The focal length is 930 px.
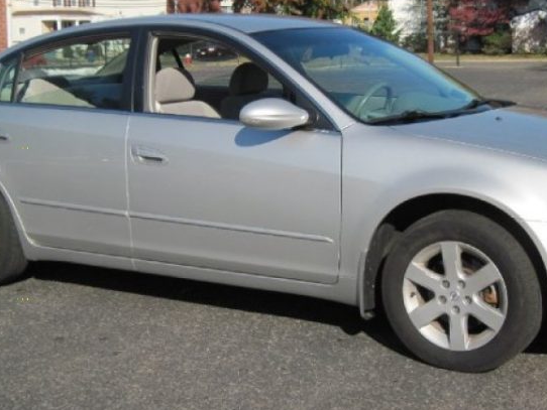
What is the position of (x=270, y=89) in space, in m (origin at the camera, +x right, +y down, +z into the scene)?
(-0.01, -0.63, 5.04)

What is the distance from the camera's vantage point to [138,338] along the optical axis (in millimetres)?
4734

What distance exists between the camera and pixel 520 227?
155 inches

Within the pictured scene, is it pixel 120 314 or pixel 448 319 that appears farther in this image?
pixel 120 314

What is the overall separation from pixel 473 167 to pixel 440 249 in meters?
0.39

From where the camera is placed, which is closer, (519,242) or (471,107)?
(519,242)

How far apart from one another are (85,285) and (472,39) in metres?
49.4

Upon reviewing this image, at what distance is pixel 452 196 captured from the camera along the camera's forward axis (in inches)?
161

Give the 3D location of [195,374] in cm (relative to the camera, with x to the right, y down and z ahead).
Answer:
(-35, 76, 423)

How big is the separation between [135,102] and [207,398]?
5.98ft

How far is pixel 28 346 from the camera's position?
468 cm

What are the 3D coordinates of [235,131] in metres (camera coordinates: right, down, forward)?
(-0.19, -0.37, 4.67)

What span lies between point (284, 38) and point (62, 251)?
5.74 ft

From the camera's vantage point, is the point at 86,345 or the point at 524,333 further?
the point at 86,345

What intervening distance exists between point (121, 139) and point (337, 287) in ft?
4.75

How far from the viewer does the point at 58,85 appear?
5.59m

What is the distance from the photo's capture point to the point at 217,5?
189 ft

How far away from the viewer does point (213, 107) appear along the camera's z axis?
17.0ft

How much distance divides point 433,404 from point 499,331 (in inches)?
17.3

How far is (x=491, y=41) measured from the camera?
5028 centimetres

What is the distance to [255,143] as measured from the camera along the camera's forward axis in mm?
4573
